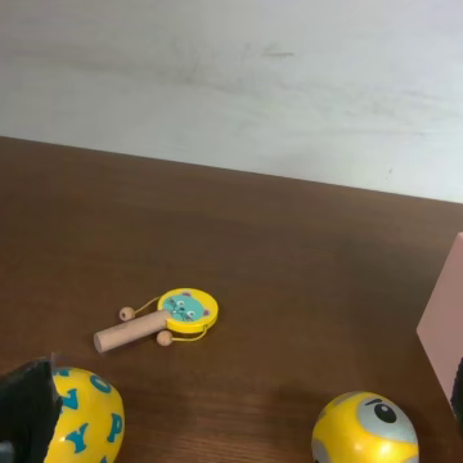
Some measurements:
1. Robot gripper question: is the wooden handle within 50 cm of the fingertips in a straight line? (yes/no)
yes
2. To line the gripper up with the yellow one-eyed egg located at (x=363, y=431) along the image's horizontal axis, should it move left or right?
right
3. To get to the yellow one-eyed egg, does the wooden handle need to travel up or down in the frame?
down
